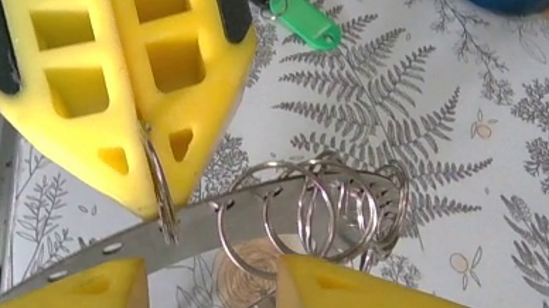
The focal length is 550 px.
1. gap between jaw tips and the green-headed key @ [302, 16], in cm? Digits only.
24.7
